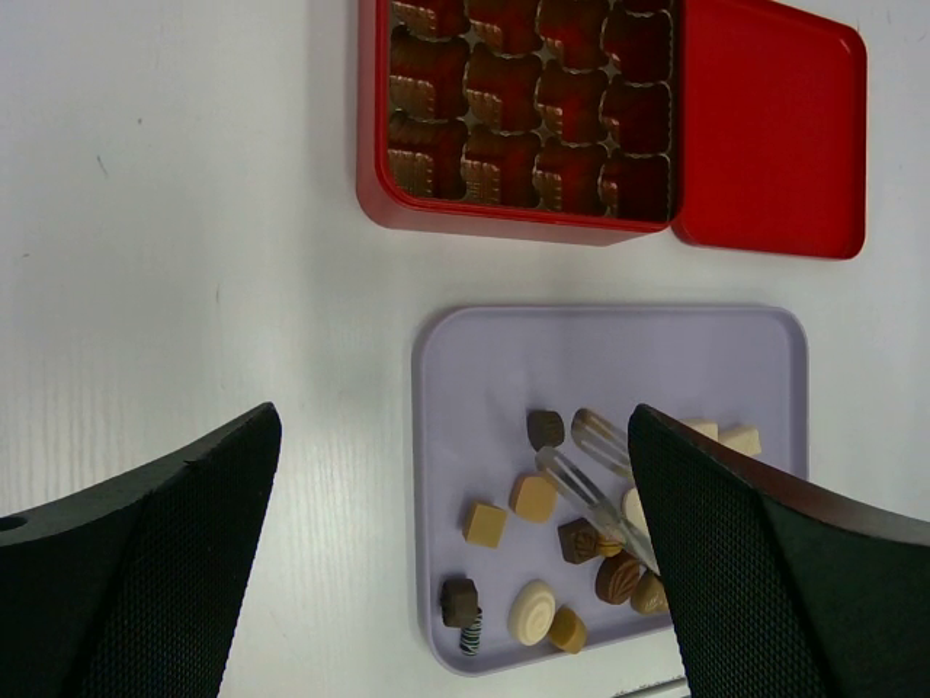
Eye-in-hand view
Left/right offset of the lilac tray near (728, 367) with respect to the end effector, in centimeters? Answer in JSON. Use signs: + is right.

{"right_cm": 19.8}

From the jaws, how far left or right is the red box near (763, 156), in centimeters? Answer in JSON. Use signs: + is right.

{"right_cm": 23.0}

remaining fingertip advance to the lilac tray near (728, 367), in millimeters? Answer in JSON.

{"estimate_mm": 175}

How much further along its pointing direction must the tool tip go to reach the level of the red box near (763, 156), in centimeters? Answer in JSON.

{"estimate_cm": 30.3}

